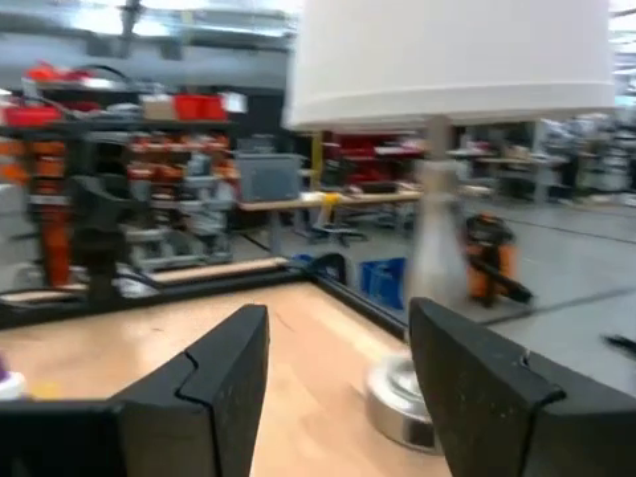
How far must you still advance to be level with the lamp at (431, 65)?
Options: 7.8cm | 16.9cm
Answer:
16.9cm
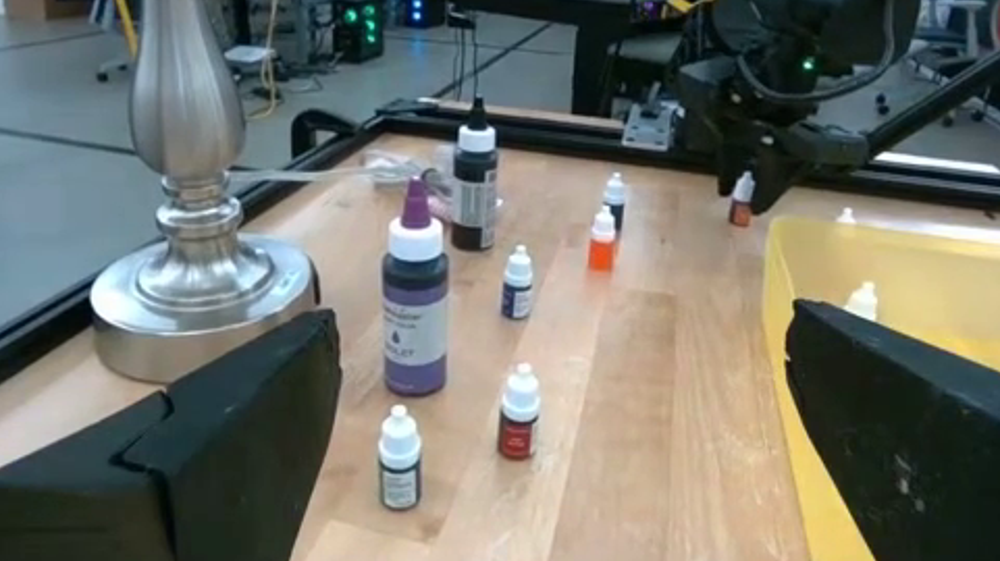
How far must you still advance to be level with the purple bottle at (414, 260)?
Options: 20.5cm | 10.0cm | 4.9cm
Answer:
20.5cm
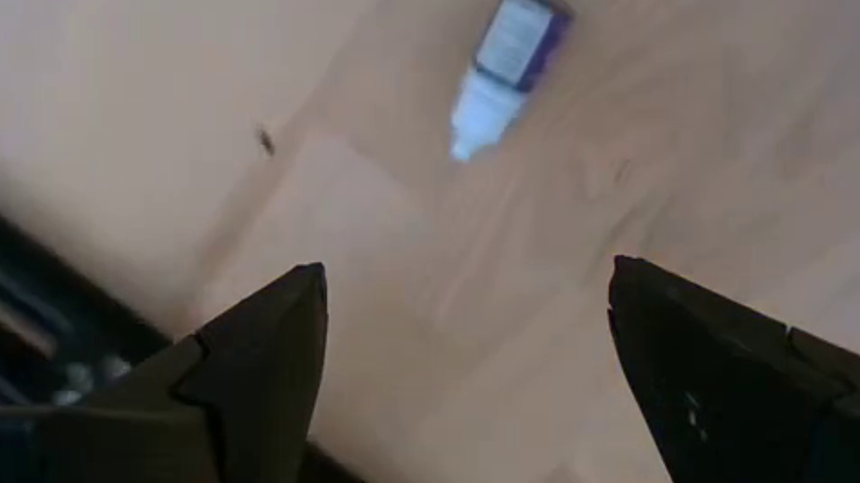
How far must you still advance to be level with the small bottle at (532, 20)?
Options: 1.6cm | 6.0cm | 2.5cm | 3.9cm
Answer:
6.0cm
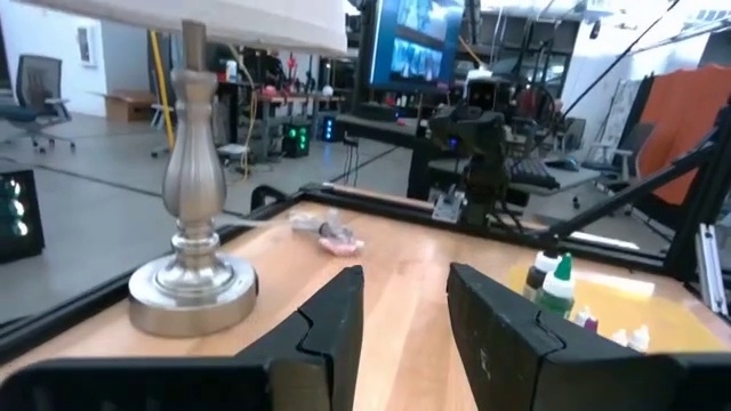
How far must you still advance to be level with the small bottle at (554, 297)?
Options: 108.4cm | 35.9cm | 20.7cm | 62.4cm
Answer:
20.7cm
